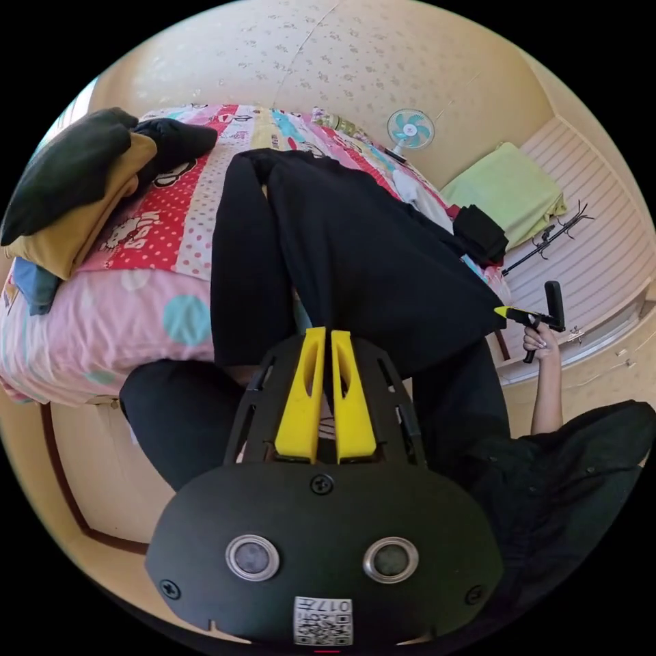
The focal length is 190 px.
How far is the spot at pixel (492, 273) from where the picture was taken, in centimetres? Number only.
70.4
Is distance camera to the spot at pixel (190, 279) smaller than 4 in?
no
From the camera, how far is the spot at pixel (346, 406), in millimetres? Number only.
76
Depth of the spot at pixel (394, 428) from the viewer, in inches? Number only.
2.6
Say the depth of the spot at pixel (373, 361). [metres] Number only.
0.098
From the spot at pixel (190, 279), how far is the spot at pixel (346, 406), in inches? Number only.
9.1
